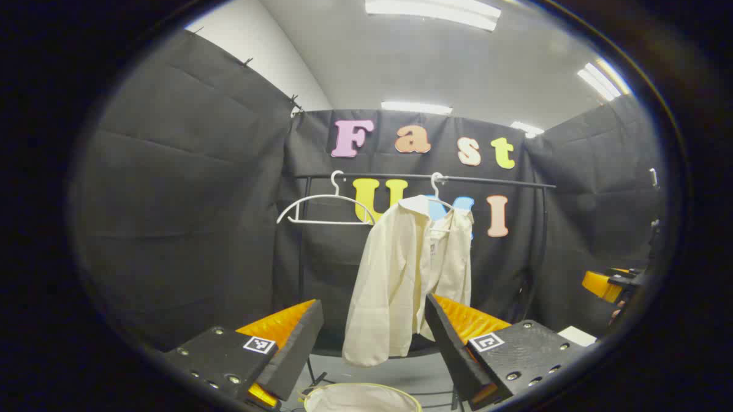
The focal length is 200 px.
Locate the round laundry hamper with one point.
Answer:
[361,402]

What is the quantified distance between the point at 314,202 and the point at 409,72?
2442mm

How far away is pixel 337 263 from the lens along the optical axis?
1192mm

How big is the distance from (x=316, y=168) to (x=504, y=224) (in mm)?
1362

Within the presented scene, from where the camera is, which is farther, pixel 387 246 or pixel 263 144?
pixel 263 144

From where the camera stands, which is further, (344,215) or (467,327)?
(344,215)

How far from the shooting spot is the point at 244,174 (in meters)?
0.965

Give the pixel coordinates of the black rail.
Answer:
[499, 182]

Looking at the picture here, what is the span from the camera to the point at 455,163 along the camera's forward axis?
123.9 centimetres

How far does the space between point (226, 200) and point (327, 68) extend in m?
2.568

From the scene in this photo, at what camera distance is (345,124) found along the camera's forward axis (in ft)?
4.282

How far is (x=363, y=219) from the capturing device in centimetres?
121.1

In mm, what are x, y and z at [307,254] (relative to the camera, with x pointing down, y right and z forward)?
(363, -382, 1202)

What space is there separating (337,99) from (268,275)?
3.207 meters

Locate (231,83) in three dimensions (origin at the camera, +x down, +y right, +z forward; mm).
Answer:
(-804, -786, 706)

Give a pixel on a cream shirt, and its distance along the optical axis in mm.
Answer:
(401, 275), 519 mm

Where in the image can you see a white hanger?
[437, 192]

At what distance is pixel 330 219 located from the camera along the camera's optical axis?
4.010ft

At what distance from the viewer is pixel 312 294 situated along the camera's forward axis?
118.7cm

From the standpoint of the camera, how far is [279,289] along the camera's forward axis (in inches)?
44.97

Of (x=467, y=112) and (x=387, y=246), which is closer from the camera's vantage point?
(x=387, y=246)
